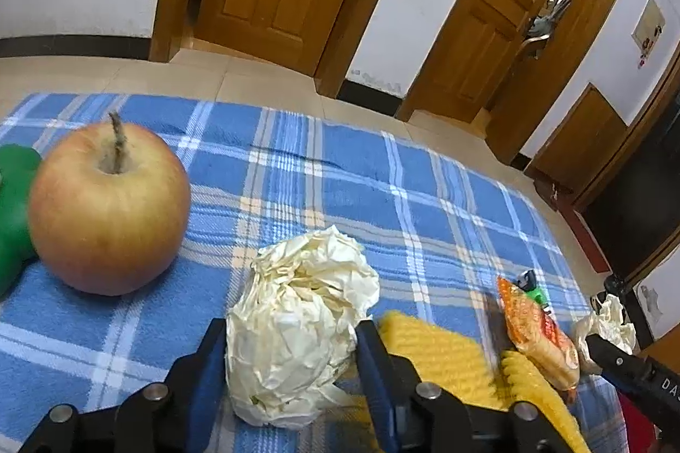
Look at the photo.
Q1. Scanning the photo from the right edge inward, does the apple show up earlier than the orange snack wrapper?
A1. no

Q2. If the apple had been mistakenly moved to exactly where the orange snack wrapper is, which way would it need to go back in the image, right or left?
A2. left

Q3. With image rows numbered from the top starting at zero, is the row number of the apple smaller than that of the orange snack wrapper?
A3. yes

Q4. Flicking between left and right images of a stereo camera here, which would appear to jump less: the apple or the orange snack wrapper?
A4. the orange snack wrapper

